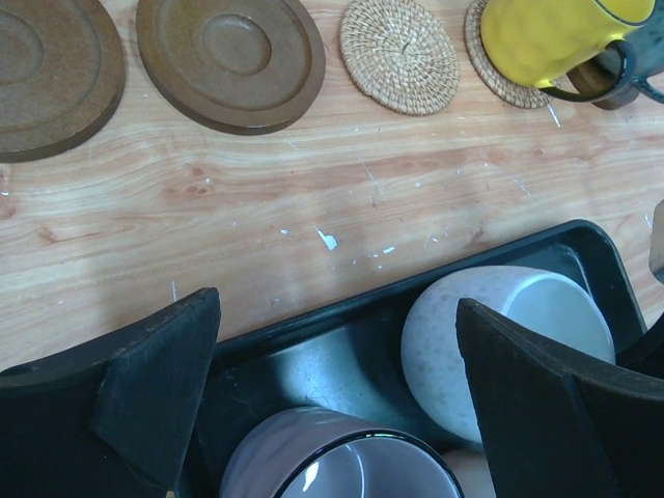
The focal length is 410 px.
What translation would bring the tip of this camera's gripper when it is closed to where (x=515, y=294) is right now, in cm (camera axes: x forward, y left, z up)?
(3.5, -8.2, 0.0)

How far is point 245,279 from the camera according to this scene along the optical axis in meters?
0.22

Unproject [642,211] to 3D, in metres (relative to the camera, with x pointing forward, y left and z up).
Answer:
(0.382, -0.291, 0.040)

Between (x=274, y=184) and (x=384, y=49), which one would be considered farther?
(x=384, y=49)

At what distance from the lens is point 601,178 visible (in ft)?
1.20

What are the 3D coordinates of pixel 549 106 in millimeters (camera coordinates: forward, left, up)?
(355, -187, 129)

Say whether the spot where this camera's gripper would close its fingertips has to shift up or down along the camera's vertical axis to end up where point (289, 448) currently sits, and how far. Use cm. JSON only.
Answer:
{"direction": "down", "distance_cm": 5.4}

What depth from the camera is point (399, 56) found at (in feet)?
0.95

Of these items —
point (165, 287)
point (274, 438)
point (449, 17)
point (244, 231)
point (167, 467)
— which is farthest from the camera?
point (449, 17)

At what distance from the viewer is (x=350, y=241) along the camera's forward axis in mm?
253

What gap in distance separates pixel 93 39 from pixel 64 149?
0.195ft

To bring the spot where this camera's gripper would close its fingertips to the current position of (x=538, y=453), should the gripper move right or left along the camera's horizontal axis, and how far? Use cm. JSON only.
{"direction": "right", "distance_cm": 4.4}

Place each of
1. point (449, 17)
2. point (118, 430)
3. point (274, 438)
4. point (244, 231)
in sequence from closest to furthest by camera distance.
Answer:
point (118, 430) < point (274, 438) < point (244, 231) < point (449, 17)

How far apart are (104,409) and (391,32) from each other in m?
0.30

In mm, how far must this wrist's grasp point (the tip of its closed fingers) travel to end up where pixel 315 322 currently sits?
64

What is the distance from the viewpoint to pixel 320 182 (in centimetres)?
25.2

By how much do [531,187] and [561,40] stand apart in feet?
0.35

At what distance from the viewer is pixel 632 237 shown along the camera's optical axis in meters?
0.37

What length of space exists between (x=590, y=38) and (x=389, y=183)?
16.8 cm

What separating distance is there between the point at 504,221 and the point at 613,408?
0.864 ft

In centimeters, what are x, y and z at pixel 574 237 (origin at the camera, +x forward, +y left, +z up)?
(31.8, -18.7, 1.2)

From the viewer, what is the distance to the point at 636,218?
1.234 feet

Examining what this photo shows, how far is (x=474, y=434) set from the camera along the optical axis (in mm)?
194

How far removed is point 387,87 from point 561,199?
17.9cm

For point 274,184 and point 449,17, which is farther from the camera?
point 449,17

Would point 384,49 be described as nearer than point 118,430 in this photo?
No

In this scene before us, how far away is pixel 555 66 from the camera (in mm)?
303
